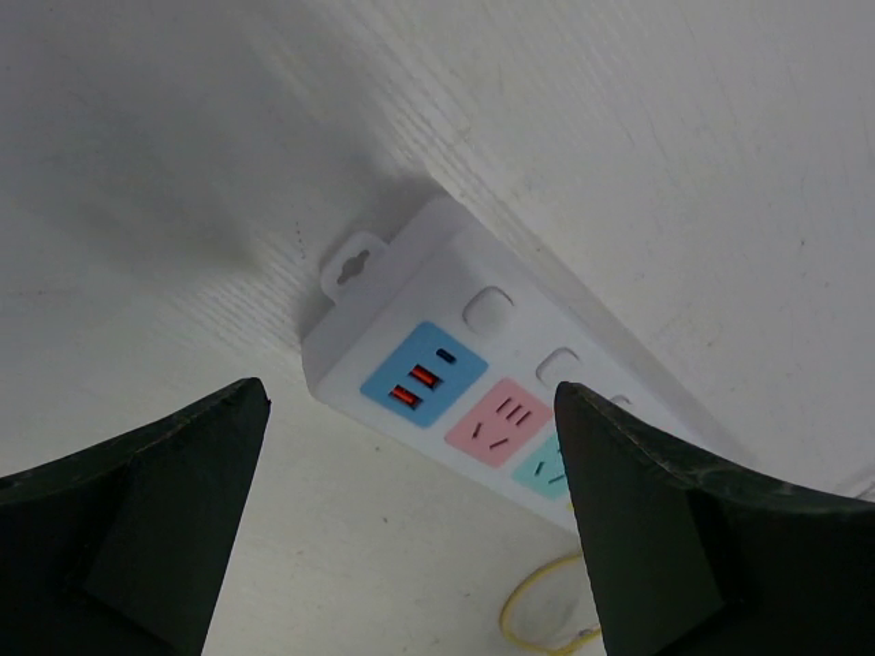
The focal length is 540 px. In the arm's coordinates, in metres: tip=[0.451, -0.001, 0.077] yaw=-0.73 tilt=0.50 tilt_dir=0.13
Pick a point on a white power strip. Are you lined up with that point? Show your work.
White power strip: at (442, 347)
Spot straight below the gripper: (382, 345)
Gap right in the picture ≈ 0.020 m
Gap up in the picture ≈ -0.005 m
Picture right, in the arm's axes = (cos(yaw), sin(yaw)) = (cos(-0.73), sin(-0.73)) = (0.745, -0.667)
Picture up, in the arm's axes = (-sin(yaw), cos(yaw)) = (0.667, 0.745)
Move = gap right × picture right + gap up × picture up = 0.020 × (0.745, -0.667) + (-0.005) × (0.667, 0.745) = (0.012, -0.017) m
New position = tip + move = (0.451, -0.001) + (0.012, -0.017) = (0.463, -0.018) m
Distance to move = √(0.012² + (-0.017)²) = 0.021 m
Lined up (within 0.02 m)? 0.021 ≥ 0.02, so no
